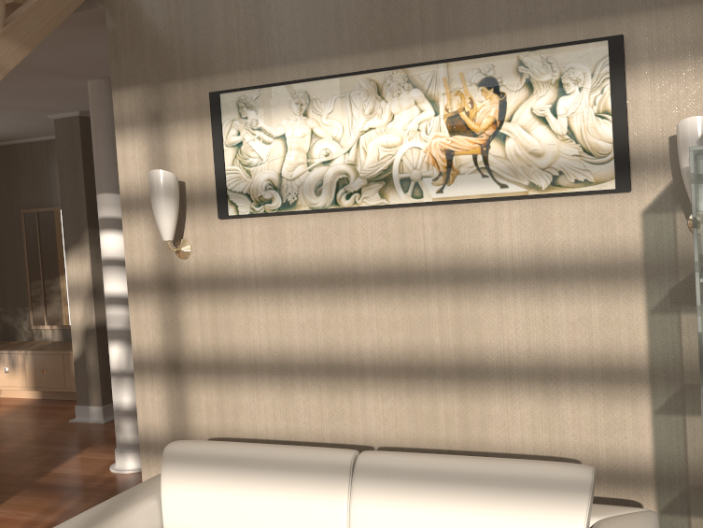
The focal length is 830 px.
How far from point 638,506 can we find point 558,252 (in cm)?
86

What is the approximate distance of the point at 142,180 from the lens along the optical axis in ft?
11.1

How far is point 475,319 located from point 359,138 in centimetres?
76

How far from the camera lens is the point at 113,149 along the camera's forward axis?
198 inches

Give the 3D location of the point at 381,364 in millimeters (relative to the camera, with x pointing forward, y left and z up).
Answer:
(3005, -108, -365)

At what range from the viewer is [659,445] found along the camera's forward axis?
2634mm

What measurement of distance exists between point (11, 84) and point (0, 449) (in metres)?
2.58

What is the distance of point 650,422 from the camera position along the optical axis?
264cm

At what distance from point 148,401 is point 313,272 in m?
0.95

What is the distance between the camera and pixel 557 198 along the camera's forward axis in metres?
2.70

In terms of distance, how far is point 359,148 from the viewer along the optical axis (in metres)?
2.95

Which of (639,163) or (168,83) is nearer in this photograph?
(639,163)

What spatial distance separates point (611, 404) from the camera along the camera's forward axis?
8.81ft

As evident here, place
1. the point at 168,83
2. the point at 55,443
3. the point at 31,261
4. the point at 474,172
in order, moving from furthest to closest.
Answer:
the point at 31,261 > the point at 55,443 > the point at 168,83 > the point at 474,172

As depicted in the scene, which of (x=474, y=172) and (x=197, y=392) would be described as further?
(x=197, y=392)

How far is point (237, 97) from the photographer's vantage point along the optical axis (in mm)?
3140

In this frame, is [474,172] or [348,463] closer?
[348,463]

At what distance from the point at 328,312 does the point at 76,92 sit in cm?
322

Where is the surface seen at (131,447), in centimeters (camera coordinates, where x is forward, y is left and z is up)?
(514, 136, -113)

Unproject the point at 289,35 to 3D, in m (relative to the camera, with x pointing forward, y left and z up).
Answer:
(3.04, 0.23, 0.84)

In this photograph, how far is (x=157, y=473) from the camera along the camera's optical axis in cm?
346

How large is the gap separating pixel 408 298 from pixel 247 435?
88 centimetres

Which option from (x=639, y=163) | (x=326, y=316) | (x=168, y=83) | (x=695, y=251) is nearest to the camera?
(x=695, y=251)
